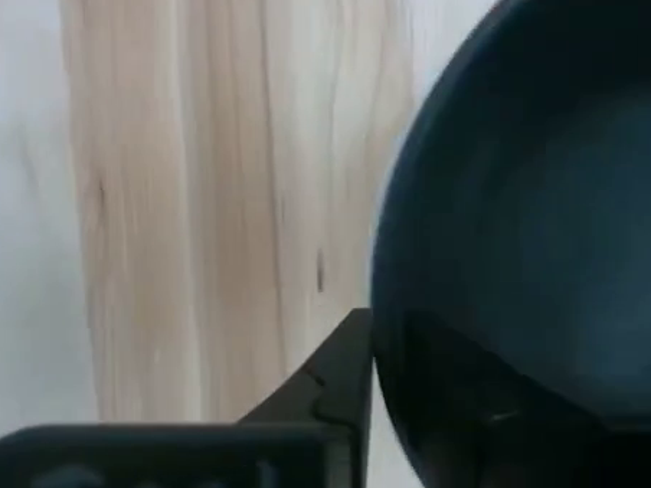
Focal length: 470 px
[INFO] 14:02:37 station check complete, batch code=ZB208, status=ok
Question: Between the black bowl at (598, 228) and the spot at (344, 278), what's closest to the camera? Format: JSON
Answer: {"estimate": "black bowl at (598, 228)"}

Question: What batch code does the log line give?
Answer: ZB208

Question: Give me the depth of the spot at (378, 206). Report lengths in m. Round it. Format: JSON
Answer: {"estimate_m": 0.18}

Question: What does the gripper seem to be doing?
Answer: Gripping or handling a bowl

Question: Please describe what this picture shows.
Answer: A dark, rounded bowl sits partly in view on the right over a pale wooden surface, with the black gripper at the bottom near its rim.

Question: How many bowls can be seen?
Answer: There is one bowl in view.

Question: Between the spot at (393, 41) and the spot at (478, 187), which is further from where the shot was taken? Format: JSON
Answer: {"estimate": "spot at (393, 41)"}

